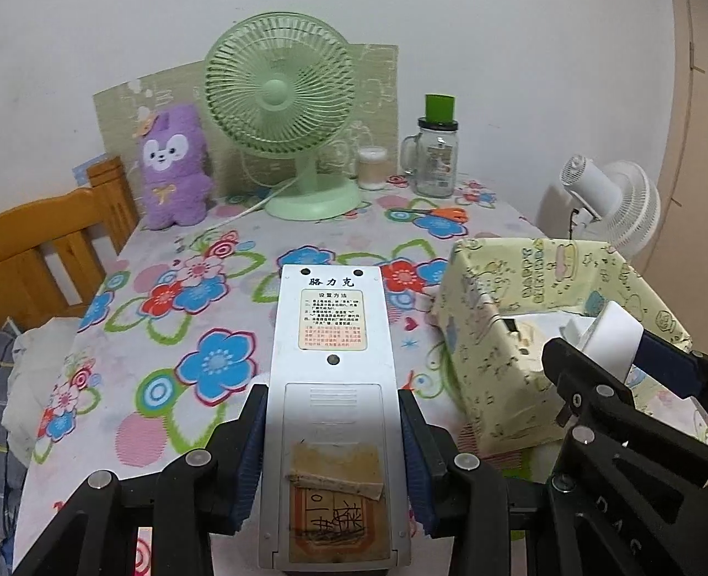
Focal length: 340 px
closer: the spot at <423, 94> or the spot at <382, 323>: The spot at <382, 323>.
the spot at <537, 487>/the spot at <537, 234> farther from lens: The spot at <537, 234>.
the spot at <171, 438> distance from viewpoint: 23.4 cm.
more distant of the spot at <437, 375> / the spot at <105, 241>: The spot at <105, 241>.
